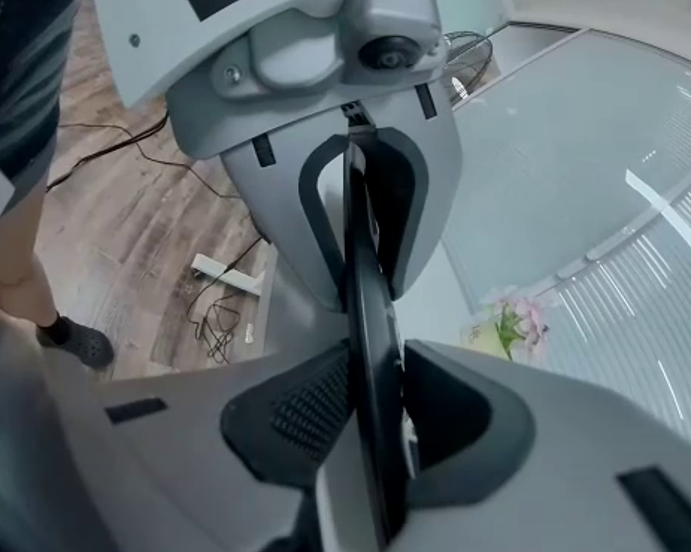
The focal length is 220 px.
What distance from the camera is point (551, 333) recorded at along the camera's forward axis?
44.3 cm

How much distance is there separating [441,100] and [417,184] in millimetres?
47

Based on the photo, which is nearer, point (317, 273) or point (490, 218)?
point (317, 273)

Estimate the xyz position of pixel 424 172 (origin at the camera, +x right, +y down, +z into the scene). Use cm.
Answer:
(4.1, -5.3, 10.3)

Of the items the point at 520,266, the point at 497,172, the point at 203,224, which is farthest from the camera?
the point at 203,224

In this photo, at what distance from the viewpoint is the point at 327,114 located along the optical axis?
3.41 inches

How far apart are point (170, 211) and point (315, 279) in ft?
3.346

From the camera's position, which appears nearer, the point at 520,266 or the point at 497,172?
the point at 520,266

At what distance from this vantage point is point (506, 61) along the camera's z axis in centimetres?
84.9

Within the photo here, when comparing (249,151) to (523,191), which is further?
(523,191)

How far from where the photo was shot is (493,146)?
725mm

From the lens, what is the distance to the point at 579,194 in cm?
44.5

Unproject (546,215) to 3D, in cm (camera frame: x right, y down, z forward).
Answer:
(63.4, -16.5, 52.6)

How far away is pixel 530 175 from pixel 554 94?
492 millimetres

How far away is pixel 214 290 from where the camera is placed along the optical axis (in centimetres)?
84.9

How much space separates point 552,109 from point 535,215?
1.797 feet

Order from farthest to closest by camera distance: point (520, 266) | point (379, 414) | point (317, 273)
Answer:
point (520, 266), point (317, 273), point (379, 414)

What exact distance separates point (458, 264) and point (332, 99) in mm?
765

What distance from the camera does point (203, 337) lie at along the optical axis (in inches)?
29.57

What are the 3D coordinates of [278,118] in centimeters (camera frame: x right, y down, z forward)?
(-3.2, -6.8, 8.4)

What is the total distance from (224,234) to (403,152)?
105.7 cm

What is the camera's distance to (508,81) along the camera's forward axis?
70.8 cm

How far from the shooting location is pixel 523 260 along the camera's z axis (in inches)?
22.06
